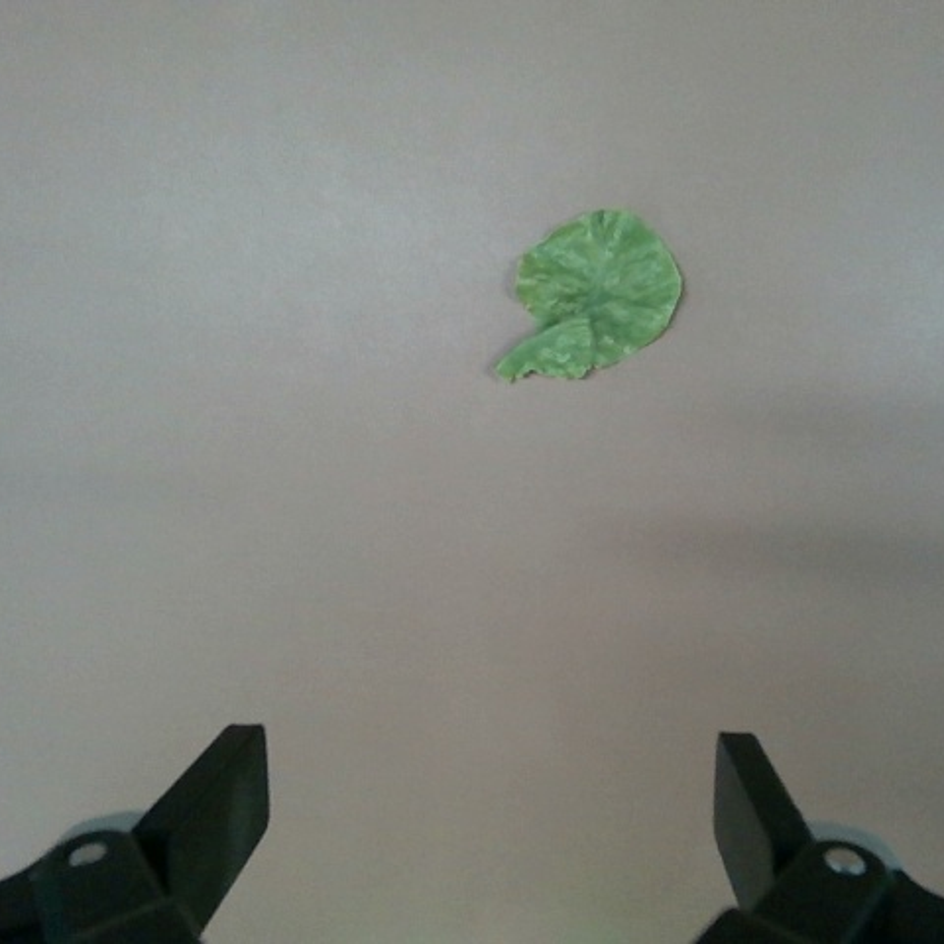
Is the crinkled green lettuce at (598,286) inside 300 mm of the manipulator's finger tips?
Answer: No
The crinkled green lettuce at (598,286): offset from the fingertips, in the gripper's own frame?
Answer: Right by 51 mm / up by 167 mm / forward by 398 mm
